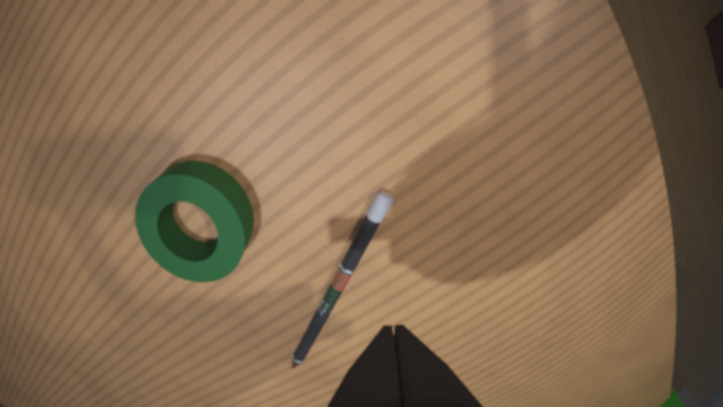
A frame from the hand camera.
Prompt: For this image, determine the depth of the pencil at pixel (343, 274).
Response: 6.9 in

Prompt: Between the pencil at pixel (343, 274) and the surface at (437, 306), what's the distance?
Response: 2.5 in

Prompt: Compute the depth of the surface at (685, 144) in camera coordinates.
Response: 33.0 in

Prompt: How far from the camera would you say the surface at (437, 306) is?
Response: 7.8 in

Prompt: How far apart, point to point, are the surface at (368, 69) and the surface at (617, 204)?
Response: 6.5 in

Prompt: Could you check if the surface at (347, 234) is closer to the camera than 4.2 in?
Response: no

Prompt: Between the surface at (130, 188) and the surface at (347, 234), how far is it?
Response: 4.7 in

